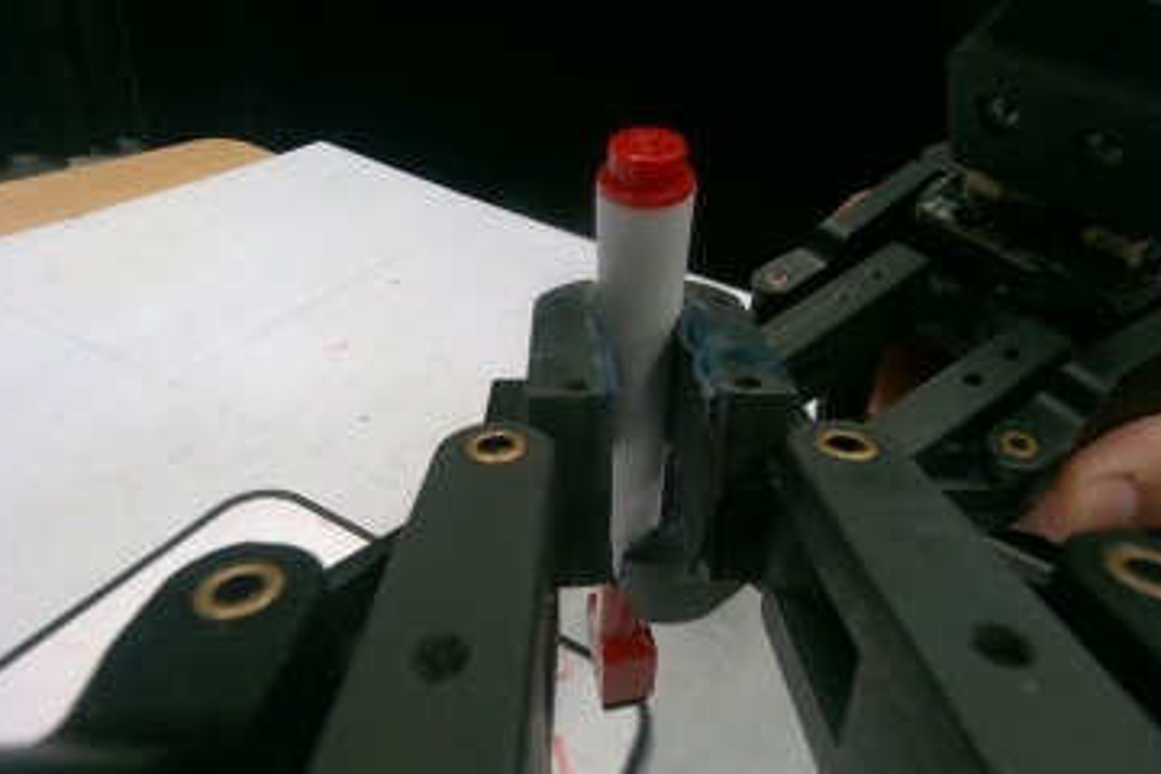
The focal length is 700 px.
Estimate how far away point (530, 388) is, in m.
0.08
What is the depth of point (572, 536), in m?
0.09
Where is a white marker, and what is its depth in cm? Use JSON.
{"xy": [646, 185], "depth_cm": 8.9}
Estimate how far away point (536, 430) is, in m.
0.08
